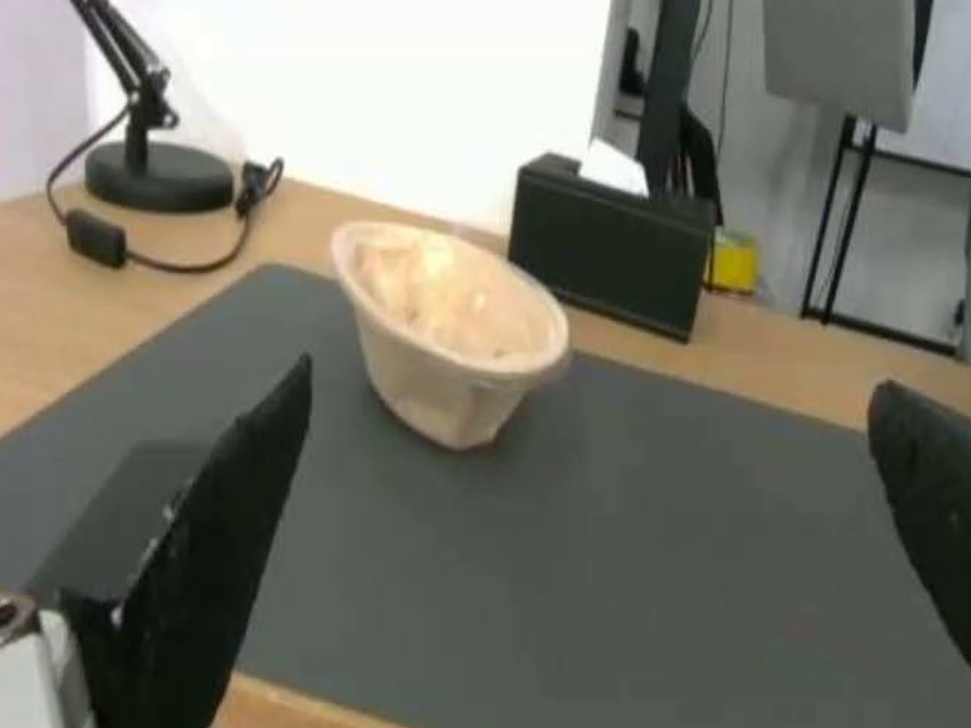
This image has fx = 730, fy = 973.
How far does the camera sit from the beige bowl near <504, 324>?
I'd say 531 mm.

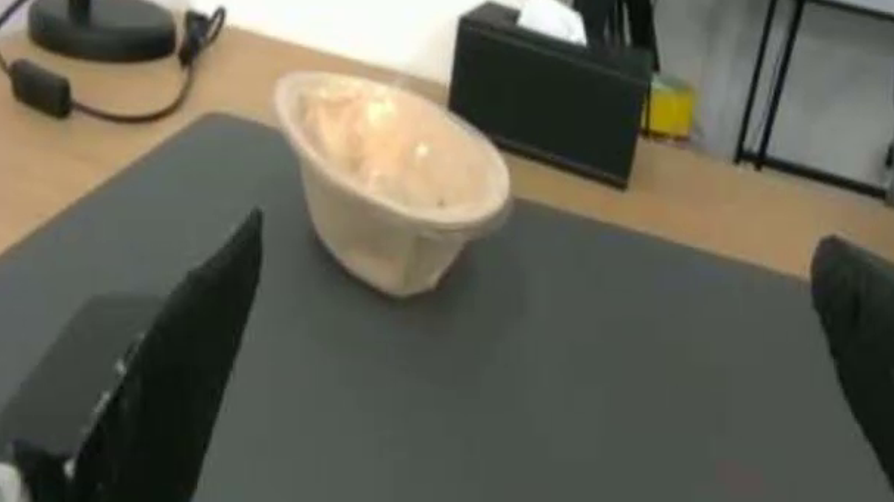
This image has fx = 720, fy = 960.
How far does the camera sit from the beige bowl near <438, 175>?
I'd say 537 mm.

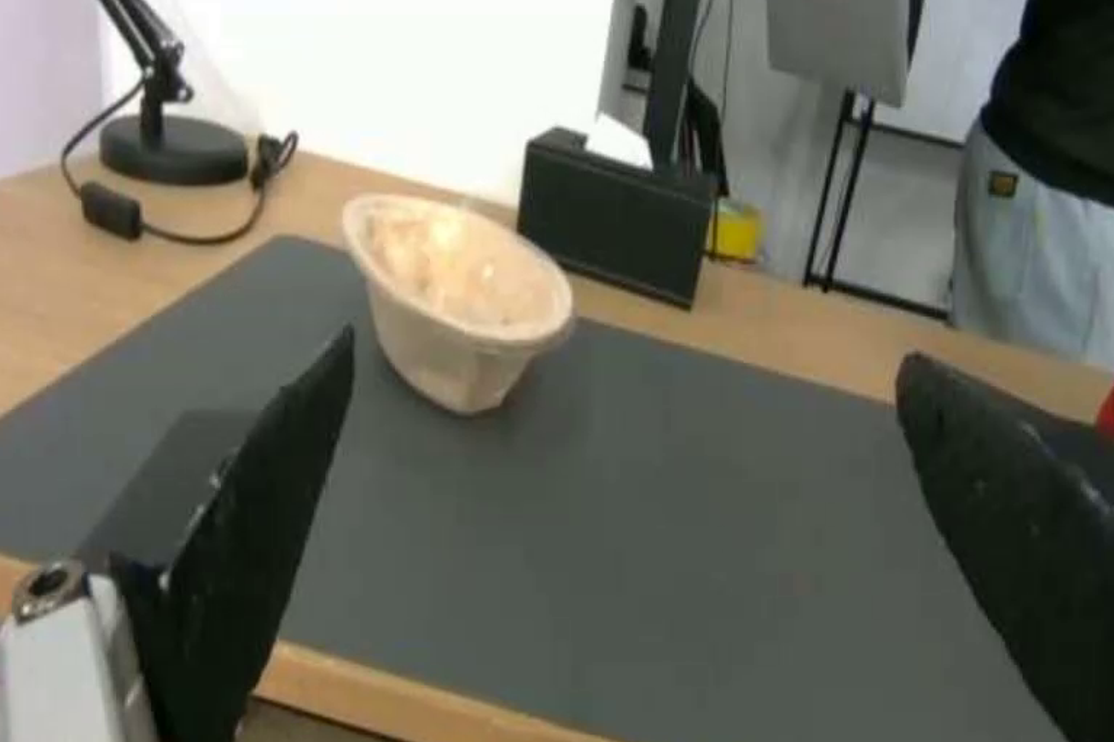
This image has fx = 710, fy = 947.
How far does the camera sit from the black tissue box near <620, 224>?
I'd say 731 mm.

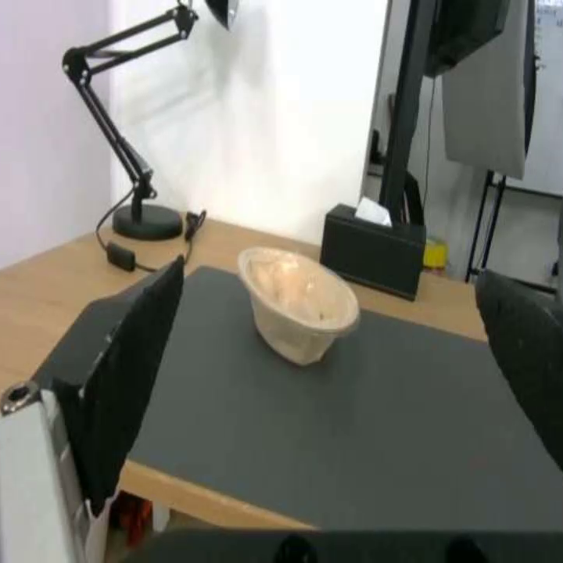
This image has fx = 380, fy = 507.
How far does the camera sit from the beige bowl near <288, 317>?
I'd say 436 mm.

